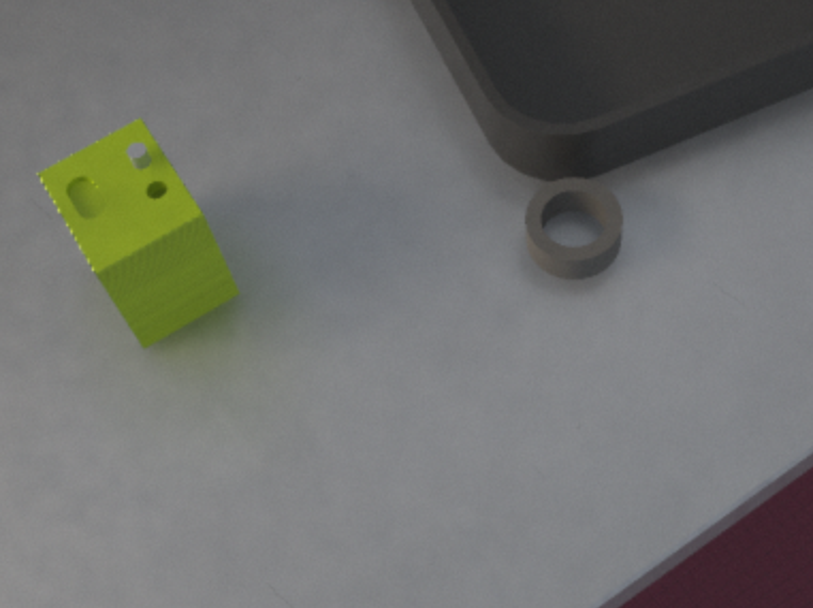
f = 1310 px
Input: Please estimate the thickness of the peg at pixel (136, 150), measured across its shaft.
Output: Around 0.3 inches
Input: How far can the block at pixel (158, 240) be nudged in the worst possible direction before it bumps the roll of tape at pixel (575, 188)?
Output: Around 5.7 inches
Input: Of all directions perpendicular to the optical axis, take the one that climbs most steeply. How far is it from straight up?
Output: Around 62 deg
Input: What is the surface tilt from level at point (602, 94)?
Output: Around 0 deg
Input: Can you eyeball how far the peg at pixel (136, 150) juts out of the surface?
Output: Around 0.4 inches
